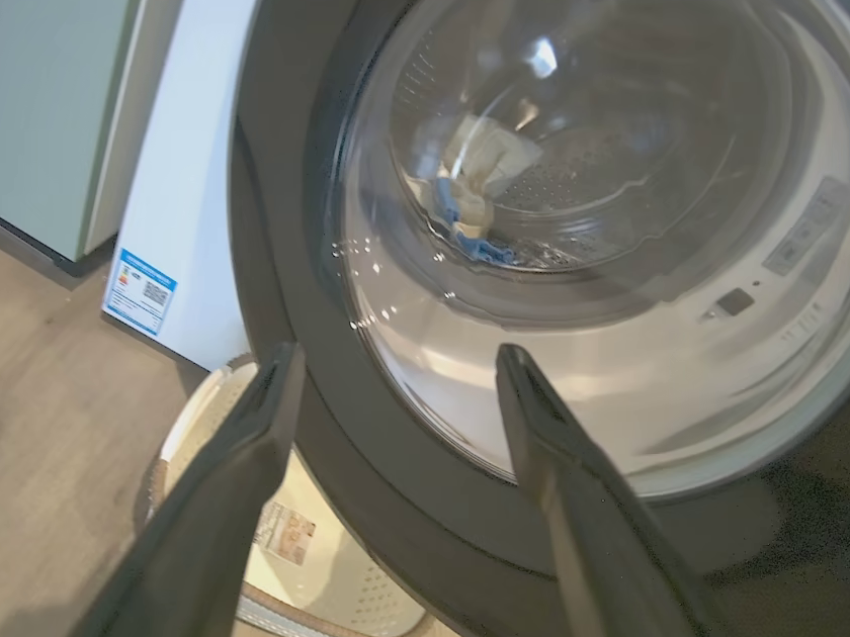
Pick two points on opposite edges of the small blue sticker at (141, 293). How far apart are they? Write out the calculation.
Real span ≈ 6.9 cm
Endpoints: (114, 278), (167, 308)
Span in the image = √((167 - 114)² + (308 - 278)²) = 61 px
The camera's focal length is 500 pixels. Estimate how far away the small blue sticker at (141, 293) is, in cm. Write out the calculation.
Distance = focal length × real span / span in the image = 500 × 6.9 / 61 = 56.6 cm
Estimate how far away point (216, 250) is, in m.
0.49
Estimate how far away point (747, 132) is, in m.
0.34
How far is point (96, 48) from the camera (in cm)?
39.0
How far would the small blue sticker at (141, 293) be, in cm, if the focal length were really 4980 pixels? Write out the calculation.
Distance = focal length × real span / span in the image = 4980 × 6.9 / 61 = 563.3 cm
